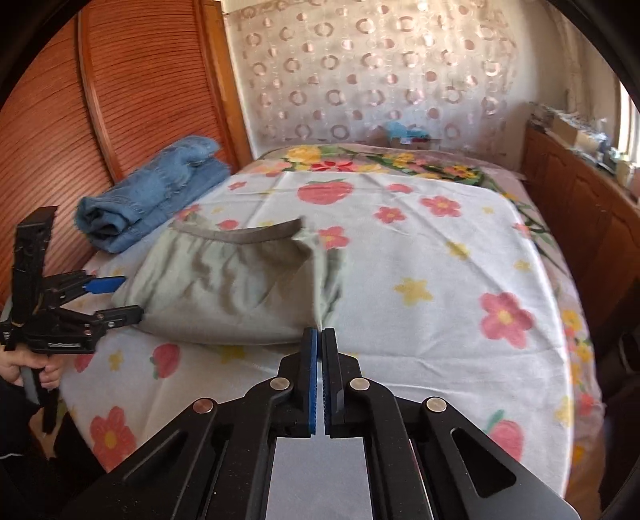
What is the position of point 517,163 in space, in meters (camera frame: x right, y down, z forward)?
(1.690, -0.943, 1.434)

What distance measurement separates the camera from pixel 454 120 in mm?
1455

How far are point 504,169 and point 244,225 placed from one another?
150.5 centimetres

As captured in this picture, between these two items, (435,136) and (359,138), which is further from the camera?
(359,138)

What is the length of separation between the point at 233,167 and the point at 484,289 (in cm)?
148.5

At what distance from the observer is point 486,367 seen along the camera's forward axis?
0.141 meters

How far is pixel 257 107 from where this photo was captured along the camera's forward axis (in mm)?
1883

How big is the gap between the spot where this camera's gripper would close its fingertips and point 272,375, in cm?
5.8

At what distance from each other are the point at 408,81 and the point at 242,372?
2124mm

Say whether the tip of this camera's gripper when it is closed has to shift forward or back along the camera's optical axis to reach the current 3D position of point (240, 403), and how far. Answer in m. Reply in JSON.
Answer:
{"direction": "back", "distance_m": 0.060}

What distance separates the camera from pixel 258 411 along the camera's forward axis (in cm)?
6.5

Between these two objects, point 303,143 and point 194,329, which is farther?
point 303,143

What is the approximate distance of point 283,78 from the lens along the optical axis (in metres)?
1.627

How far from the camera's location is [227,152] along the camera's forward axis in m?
1.249

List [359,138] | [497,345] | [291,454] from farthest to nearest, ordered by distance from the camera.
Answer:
[359,138] → [497,345] → [291,454]

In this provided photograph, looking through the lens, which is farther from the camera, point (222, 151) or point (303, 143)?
point (303, 143)

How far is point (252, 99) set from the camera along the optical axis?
1.830 m

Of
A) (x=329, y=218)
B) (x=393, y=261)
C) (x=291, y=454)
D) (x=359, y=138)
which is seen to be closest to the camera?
(x=291, y=454)

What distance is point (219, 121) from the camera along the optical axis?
1.118 meters

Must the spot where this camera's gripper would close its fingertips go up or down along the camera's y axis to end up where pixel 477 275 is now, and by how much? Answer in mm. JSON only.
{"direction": "up", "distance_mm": 36}

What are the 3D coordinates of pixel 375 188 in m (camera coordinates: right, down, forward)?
(0.083, -0.127, 0.342)

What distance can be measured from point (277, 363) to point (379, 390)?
10.8cm

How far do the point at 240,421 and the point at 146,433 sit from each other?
15.5 cm

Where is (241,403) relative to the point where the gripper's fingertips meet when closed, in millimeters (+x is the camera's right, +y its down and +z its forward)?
(-26, 4, -61)

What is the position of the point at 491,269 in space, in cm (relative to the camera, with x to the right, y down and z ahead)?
(17.2, -0.5, 20.3)

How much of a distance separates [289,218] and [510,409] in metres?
0.310

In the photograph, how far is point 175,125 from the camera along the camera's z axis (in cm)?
85.8
